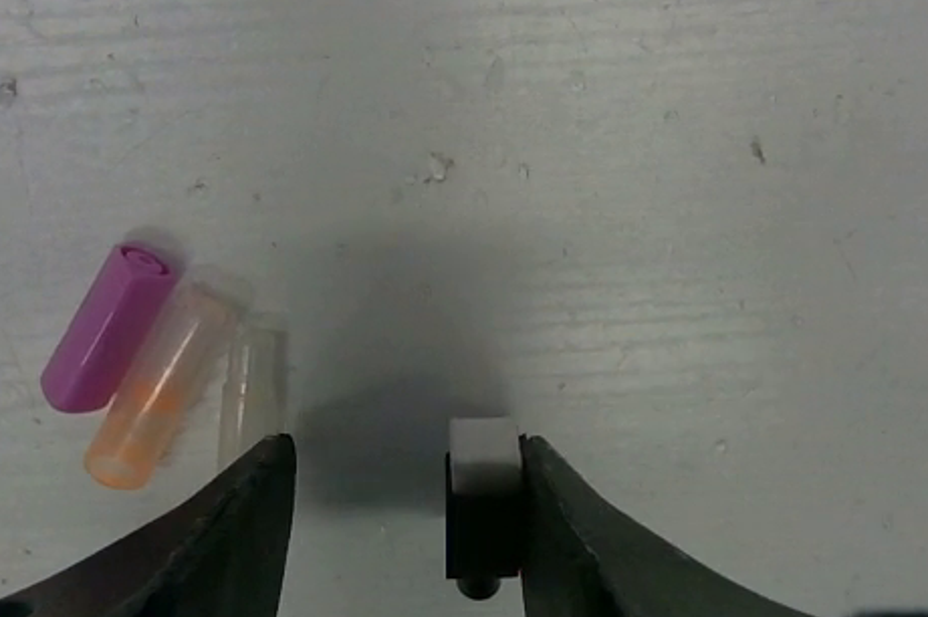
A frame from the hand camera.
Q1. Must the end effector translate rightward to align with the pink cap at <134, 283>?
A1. no

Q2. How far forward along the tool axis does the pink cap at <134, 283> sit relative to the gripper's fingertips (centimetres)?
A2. 1.5 centimetres

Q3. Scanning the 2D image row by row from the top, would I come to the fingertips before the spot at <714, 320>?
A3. no

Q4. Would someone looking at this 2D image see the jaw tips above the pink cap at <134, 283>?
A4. no

